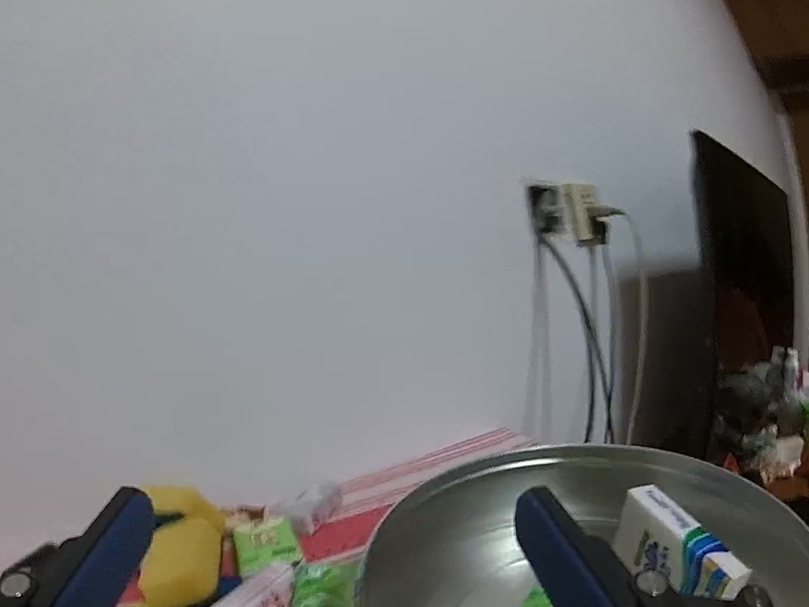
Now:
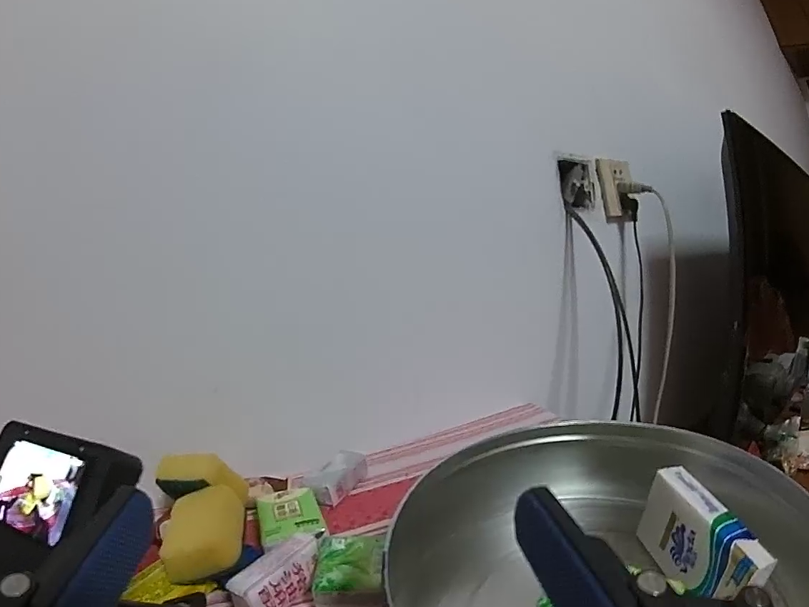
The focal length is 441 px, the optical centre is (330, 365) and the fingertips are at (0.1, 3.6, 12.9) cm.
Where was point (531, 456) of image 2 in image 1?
[504, 481]
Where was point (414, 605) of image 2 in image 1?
out of view
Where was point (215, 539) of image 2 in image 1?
[193, 569]
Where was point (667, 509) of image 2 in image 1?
[640, 527]
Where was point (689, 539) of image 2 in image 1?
[662, 555]
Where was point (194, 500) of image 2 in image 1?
[171, 531]
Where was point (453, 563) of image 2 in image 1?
[428, 586]
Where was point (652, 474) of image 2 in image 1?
[624, 494]
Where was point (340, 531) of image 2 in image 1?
[317, 559]
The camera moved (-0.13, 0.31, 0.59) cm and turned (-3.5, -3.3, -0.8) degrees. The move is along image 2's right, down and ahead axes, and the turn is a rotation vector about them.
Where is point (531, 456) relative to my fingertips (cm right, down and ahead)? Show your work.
Same point in image 1: (504, 481)
Lens distortion: too large to triangulate
Depth by eye ≈ 25.9 cm
Right of the camera ≈ 12.9 cm
Down from the camera ≈ 5.9 cm
Offset = (right, down, depth) - fingertips = (12.9, 5.9, 25.9) - (0.1, 3.6, 12.9) = (12.8, 2.3, 13.0) cm
Is that point where the fingertips would close? no
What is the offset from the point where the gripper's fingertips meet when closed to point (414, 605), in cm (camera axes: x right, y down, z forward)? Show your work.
Same point in image 1: out of view, so can't triangulate
Depth by eye ≈ 20.1 cm
Right of the camera ≈ 4.3 cm
Down from the camera ≈ 12.4 cm
Offset = (right, down, depth) - fingertips = (4.3, 12.4, 20.1) - (0.1, 3.6, 12.9) = (4.2, 8.8, 7.2) cm
Is that point where the fingertips would close? no
